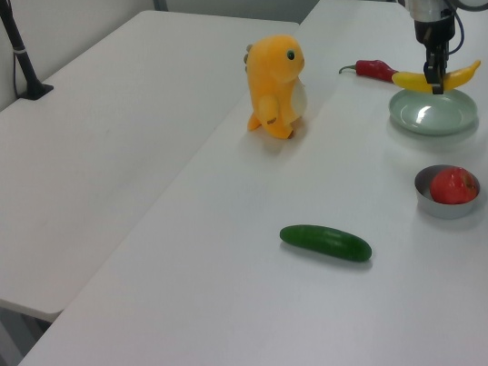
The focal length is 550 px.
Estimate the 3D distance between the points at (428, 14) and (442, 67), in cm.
13.4
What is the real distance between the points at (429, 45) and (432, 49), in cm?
0.9
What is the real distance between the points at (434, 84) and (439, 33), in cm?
12.7
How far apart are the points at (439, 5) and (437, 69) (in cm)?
12.5
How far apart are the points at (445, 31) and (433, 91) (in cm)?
14.5
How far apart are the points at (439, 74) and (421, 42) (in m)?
0.07
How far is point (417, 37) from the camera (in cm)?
108.1
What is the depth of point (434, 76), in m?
1.09
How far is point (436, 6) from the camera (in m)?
1.00
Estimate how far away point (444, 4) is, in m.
1.00
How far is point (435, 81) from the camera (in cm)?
110.9
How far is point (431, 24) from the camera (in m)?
1.06
